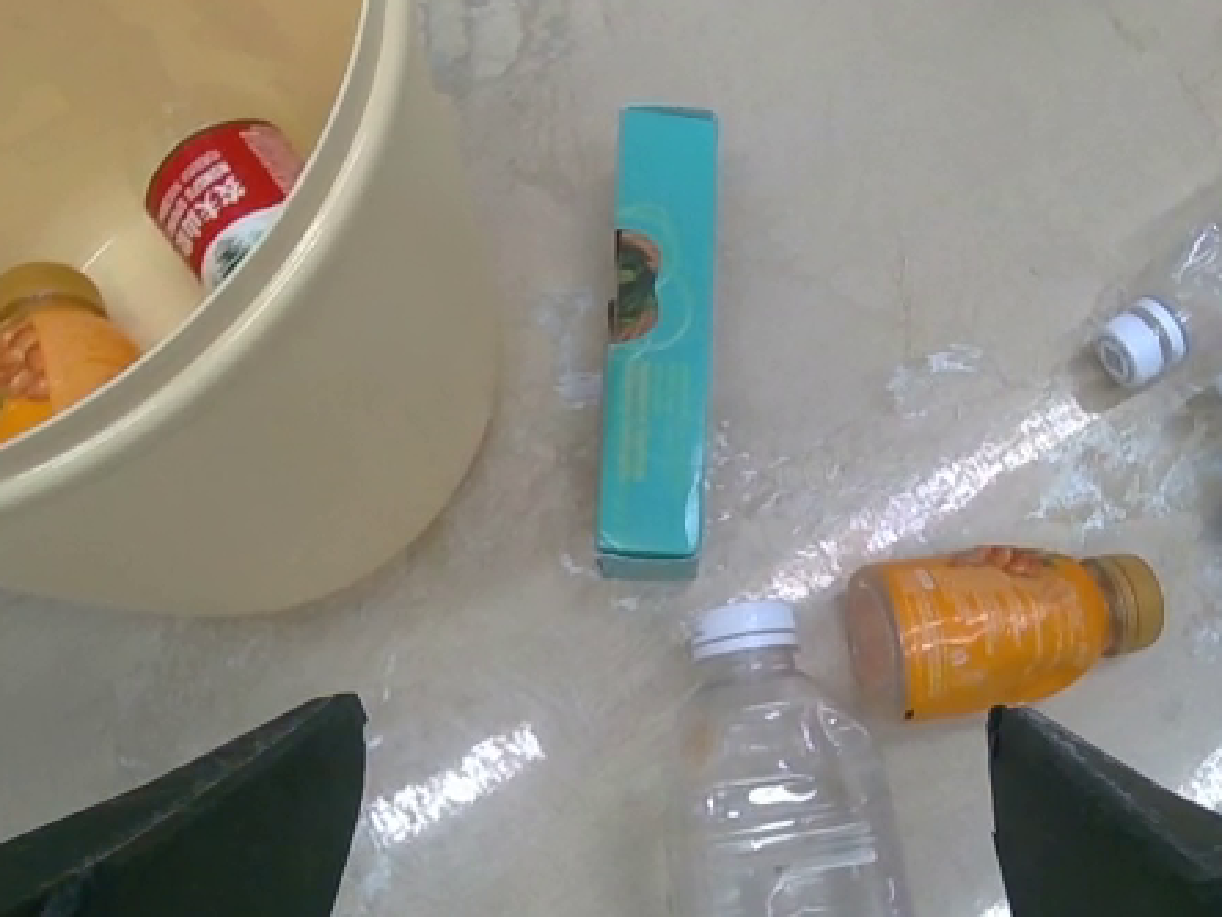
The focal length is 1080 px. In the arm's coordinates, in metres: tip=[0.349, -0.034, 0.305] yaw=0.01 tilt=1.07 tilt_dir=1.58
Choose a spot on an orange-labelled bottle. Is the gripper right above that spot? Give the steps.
Orange-labelled bottle: at (953, 634)
Spot straight below the gripper: (694, 765)
Offset right in the picture ≈ 0.092 m
Offset up in the picture ≈ 0.047 m
Picture right, in the arm's axes = (cos(yaw), sin(yaw)) = (cos(0.01), sin(0.01)) = (1.000, 0.010)
Picture up, in the arm's axes = (-sin(yaw), cos(yaw)) = (-0.010, 1.000)
Move = offset right × picture right + offset up × picture up = 0.092 × (1.000, 0.010) + 0.047 × (-0.010, 1.000) = (0.092, 0.048) m
New position = tip + move = (0.349, -0.034) + (0.092, 0.048) = (0.441, 0.014) m
Length of the move = √(0.092² + 0.048²) = 0.104 m
Lined up (within 0.02 m)? 0.104 ≥ 0.02, so no
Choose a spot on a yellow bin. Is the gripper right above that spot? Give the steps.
Yellow bin: at (37, 28)
Spot straight below the gripper: (694, 765)
Offset right in the picture ≈ -0.233 m
Offset up in the picture ≈ 0.251 m
Picture right, in the arm's axes = (cos(yaw), sin(yaw)) = (cos(0.01), sin(0.01)) = (1.000, 0.010)
Picture up, in the arm's axes = (-sin(yaw), cos(yaw)) = (-0.010, 1.000)
Move = offset right × picture right + offset up × picture up = -0.233 × (1.000, 0.010) + 0.251 × (-0.010, 1.000) = (-0.236, 0.249) m
New position = tip + move = (0.349, -0.034) + (-0.236, 0.249) = (0.113, 0.215) m
Length of the move = √((-0.236)² + 0.249²) = 0.343 m
Lined up (within 0.02 m)? 0.343 ≥ 0.02, so no
